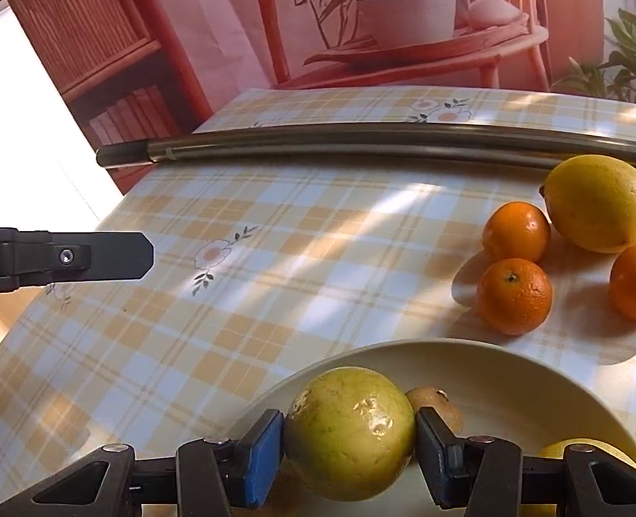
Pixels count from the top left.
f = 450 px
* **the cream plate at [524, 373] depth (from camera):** 16.9 centimeters
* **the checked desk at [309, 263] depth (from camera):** 30.1 centimeters
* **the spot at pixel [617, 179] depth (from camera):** 20.2 centimeters
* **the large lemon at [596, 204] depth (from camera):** 20.6 centimeters
